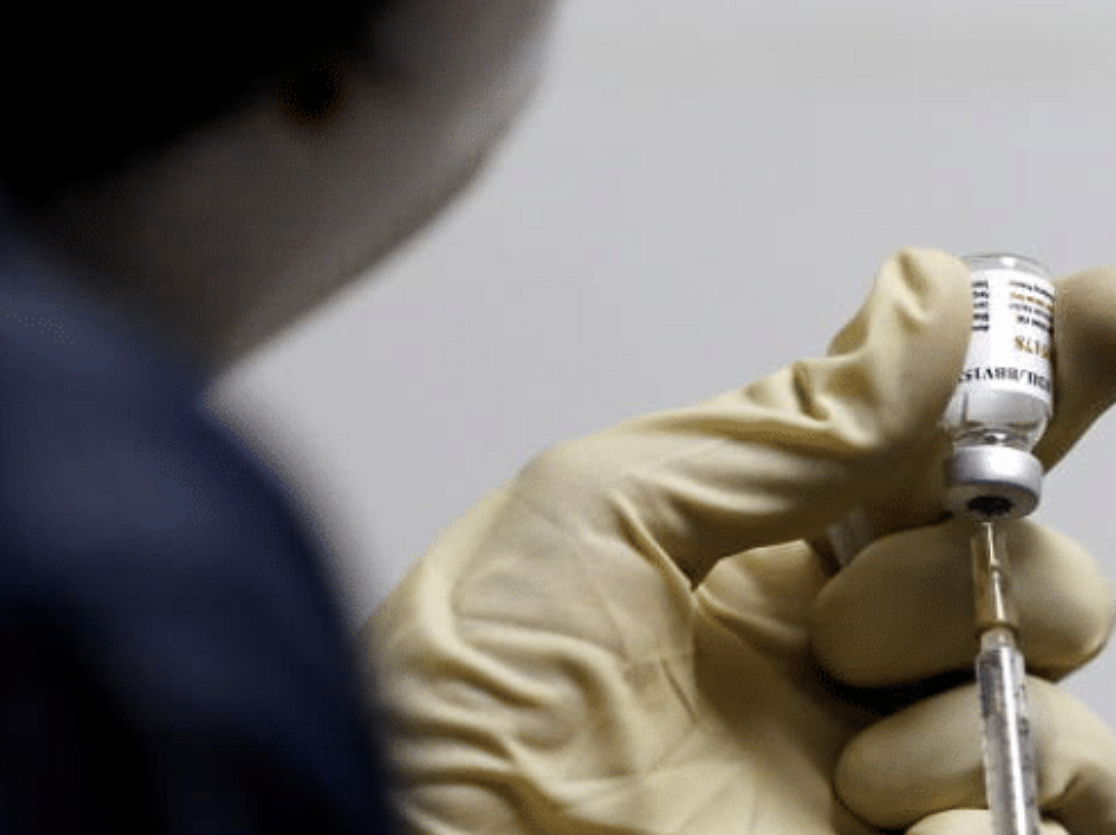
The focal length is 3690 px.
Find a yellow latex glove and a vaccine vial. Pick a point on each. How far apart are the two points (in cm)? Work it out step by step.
Yellow latex glove: pixel (742, 724), depth ≈ 56.9 cm
Vaccine vial: pixel (1003, 388), depth ≈ 53.8 cm
Difference across the image ≈ 6.3 cm
Depth difference = 56.9 - 53.8 = 3.1 cm
Straight-line distance = sqrt(difference across the image^2 + depth difference^2) = sqrt(6.3^2 + 3.1^2) = 7.0 cm
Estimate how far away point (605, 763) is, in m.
0.551
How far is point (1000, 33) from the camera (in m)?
0.700
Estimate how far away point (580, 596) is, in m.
0.548
